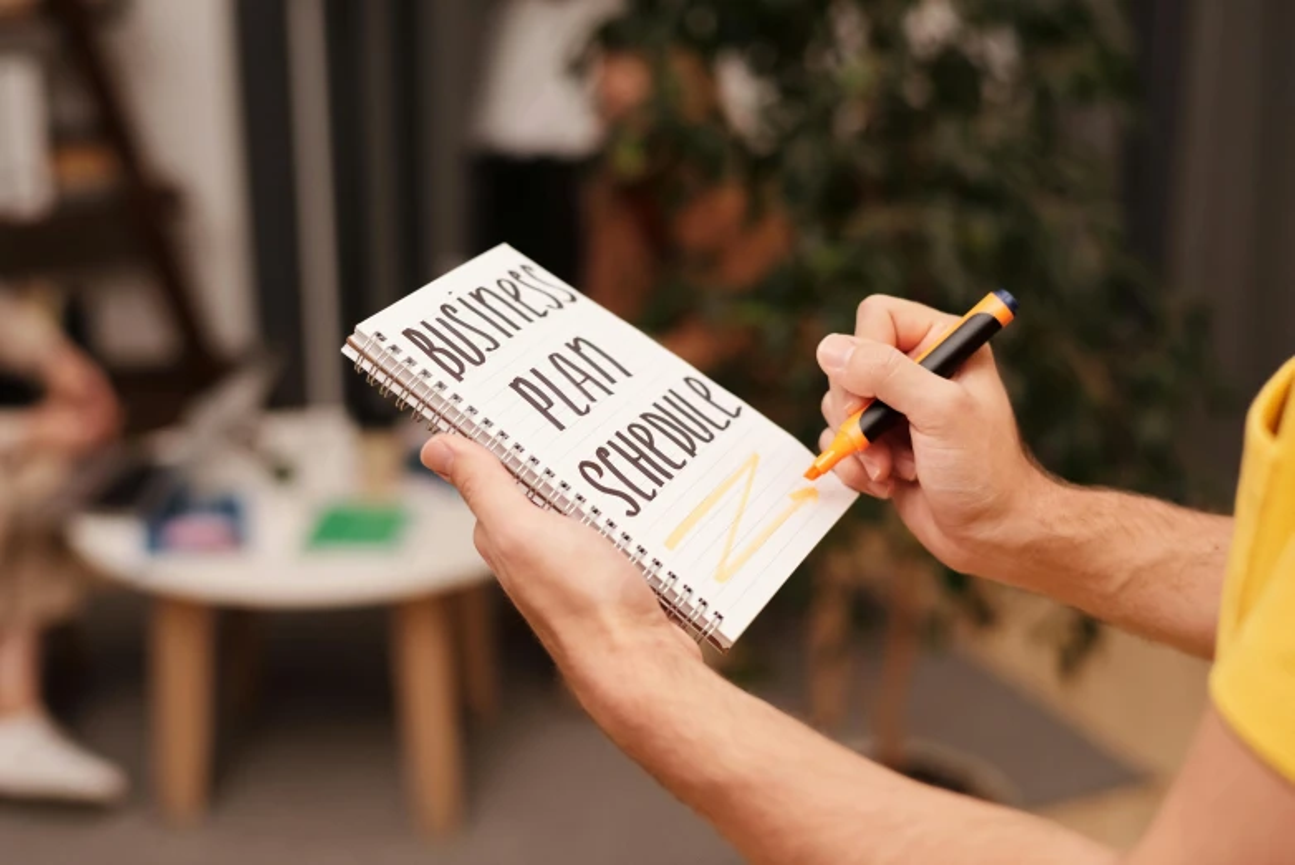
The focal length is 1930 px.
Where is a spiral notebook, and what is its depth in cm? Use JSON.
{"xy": [606, 434], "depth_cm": 80.9}
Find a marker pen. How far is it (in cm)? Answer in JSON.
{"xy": [928, 360], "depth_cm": 83.5}
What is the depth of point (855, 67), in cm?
121.4
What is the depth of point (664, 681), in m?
0.753
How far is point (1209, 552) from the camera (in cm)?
86.5
